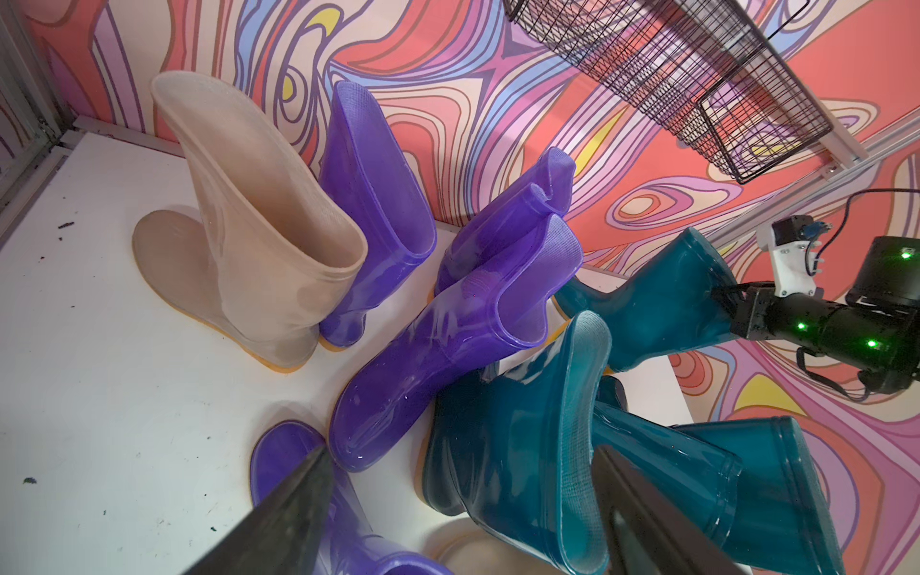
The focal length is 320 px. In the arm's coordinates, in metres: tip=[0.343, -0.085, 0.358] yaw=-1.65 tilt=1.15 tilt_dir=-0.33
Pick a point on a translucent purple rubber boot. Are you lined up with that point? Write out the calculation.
Translucent purple rubber boot: pixel (538, 194)
Where the gripper would land if lowered straight down: (304, 507)
Gap right in the picture ≈ 0.130 m
Gap up in the picture ≈ 0.250 m
Picture right, in the arm's axes = (cos(yaw), sin(yaw)) = (cos(-1.65), sin(-1.65)) = (-0.079, -0.997)
Picture up, in the arm's axes = (-sin(yaw), cos(yaw)) = (0.997, -0.079)
Move = gap right × picture right + gap up × picture up = 0.130 × (-0.079, -0.997) + 0.250 × (0.997, -0.079) = (0.239, -0.149) m
New position = tip + move = (0.343, -0.085) + (0.239, -0.149) = (0.582, -0.234) m
Length of the move = √(0.239² + (-0.149)²) = 0.282 m
Lined up (within 0.02 m)? 0.282 ≥ 0.02, so no
